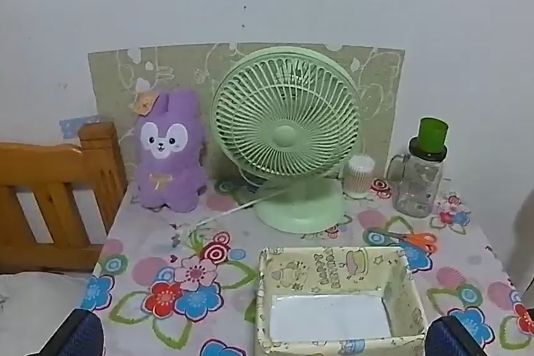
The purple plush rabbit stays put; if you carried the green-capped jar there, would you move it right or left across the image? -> Left.
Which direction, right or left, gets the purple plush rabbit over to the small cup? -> Right.
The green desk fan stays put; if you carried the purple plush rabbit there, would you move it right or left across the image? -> Right.
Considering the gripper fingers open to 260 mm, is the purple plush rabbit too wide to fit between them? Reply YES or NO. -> NO.
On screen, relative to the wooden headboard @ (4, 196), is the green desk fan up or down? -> Up.
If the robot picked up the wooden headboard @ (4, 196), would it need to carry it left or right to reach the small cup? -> Right.
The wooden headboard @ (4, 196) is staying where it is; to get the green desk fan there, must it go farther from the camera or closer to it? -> Farther.
